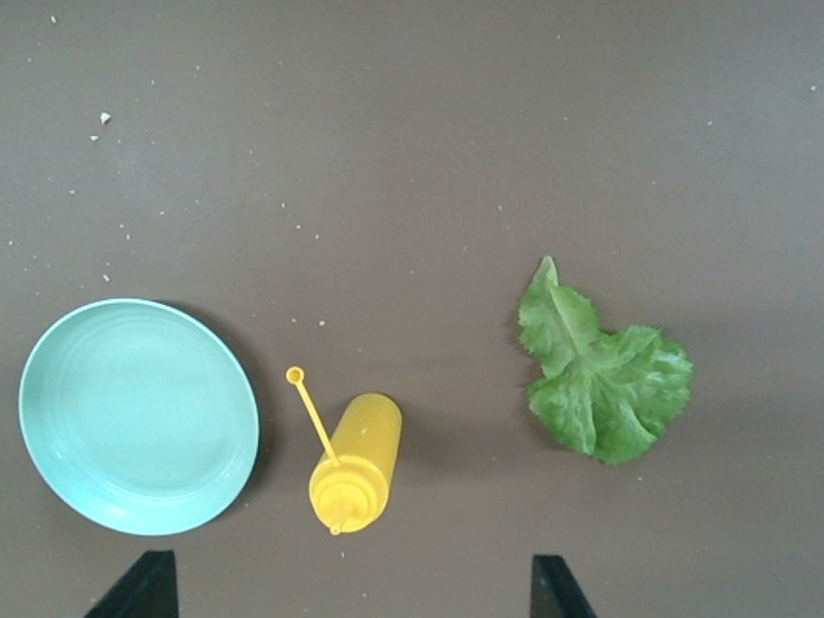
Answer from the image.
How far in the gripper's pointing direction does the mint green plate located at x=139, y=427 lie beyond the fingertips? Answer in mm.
339 mm

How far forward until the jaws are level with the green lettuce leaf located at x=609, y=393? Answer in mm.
302 mm

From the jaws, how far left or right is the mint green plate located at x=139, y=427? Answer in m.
left 0.203 m

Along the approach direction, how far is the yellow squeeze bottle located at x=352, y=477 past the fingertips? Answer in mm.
180 mm

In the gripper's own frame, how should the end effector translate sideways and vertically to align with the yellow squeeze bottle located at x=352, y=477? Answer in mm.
left 14 mm, then down 35 mm

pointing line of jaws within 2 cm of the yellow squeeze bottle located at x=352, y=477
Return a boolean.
false

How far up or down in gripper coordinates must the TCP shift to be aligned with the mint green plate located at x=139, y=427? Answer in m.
down 0.046 m

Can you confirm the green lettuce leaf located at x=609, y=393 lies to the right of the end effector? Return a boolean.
true

